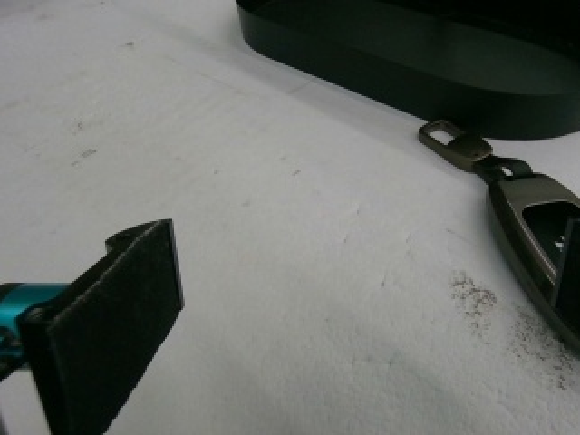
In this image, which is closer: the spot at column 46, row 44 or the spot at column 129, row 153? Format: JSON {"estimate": "spot at column 129, row 153"}
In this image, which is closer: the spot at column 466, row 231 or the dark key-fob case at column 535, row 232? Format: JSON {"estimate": "dark key-fob case at column 535, row 232"}
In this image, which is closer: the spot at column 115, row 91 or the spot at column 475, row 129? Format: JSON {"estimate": "spot at column 475, row 129"}
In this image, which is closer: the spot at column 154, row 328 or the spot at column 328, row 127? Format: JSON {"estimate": "spot at column 154, row 328"}
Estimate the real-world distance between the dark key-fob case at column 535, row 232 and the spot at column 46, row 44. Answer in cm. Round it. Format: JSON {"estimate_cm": 40}
